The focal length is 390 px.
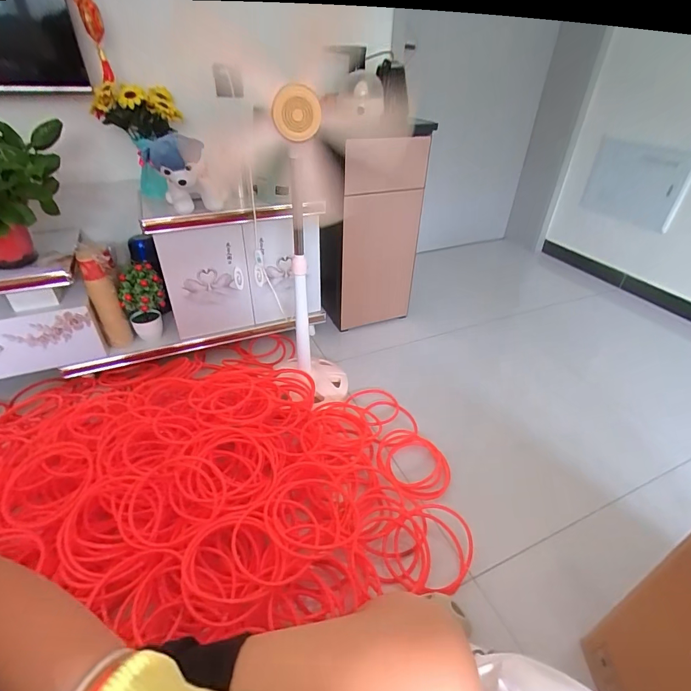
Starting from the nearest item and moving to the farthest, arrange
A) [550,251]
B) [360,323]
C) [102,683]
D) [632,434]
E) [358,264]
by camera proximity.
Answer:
[102,683]
[358,264]
[360,323]
[632,434]
[550,251]

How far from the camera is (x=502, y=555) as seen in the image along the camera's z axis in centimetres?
86.8

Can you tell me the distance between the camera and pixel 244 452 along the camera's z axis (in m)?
0.913

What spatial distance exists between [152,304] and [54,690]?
108.9 cm

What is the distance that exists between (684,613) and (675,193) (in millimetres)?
2157

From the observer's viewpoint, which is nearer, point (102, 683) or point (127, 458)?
point (102, 683)

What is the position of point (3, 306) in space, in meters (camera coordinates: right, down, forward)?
(-0.959, -0.110, 1.096)

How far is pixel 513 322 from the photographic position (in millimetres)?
1750

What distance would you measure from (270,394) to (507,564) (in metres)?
0.688

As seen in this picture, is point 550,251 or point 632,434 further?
point 550,251

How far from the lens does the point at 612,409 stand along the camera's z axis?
5.776ft

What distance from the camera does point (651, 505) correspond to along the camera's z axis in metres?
1.012

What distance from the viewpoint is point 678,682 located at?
1.694ft

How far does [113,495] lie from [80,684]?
0.640 m

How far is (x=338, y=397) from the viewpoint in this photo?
1201 millimetres

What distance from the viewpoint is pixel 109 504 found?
804mm

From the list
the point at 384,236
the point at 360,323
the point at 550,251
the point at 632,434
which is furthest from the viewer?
the point at 550,251

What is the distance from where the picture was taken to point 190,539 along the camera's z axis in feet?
2.361

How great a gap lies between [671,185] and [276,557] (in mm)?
2425

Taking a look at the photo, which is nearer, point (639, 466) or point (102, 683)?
point (102, 683)

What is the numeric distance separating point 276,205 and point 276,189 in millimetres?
60

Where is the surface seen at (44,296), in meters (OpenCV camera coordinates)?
(-0.840, -0.137, 1.091)

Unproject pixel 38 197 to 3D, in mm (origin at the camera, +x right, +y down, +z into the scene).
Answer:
(-743, -359, 946)
